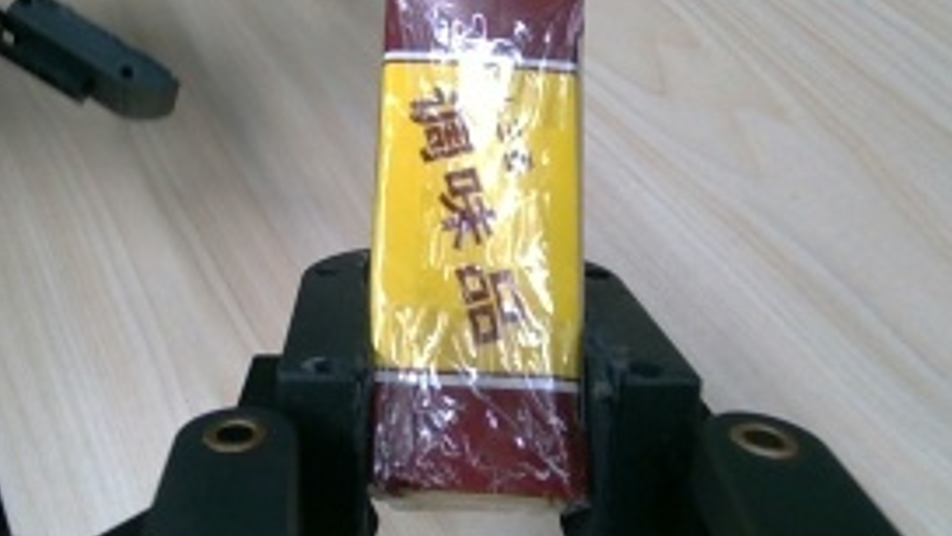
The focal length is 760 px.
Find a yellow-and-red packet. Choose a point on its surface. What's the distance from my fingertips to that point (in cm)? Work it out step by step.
Where the fingertips would meet: at (437, 299), depth ≈ 11.2 cm
Yellow-and-red packet: at (477, 229), depth ≈ 8.8 cm
Forward = object depth - fingertip depth = 8.8 - 11.2 = -2.4 cm
Right of the fingertips ≈ 0.3 cm
Down from the fingertips ≈ -1.0 cm
Straight-line distance = sqrt(forward^2 + right^2 + down^2) = sqrt((-2.4)^2 + 0.3^2 + (-1.0)^2) = 2.6 cm
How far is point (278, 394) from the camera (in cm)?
7.6
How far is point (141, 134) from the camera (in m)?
0.278
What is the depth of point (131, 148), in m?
0.275
